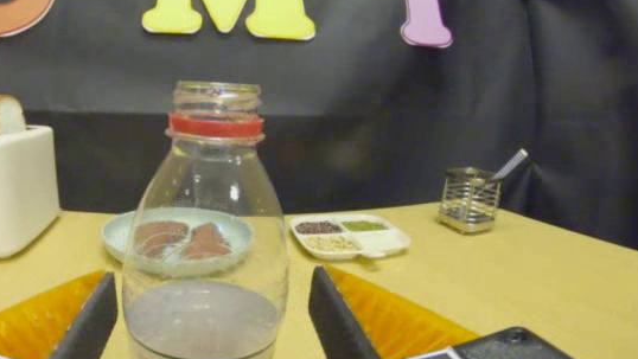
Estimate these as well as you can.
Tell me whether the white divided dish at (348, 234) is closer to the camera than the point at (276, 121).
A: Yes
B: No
A
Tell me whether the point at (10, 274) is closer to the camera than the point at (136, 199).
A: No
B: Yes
B
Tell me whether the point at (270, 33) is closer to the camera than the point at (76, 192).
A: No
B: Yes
A
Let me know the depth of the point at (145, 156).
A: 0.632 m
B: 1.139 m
A
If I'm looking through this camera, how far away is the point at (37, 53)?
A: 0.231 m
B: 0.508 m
B
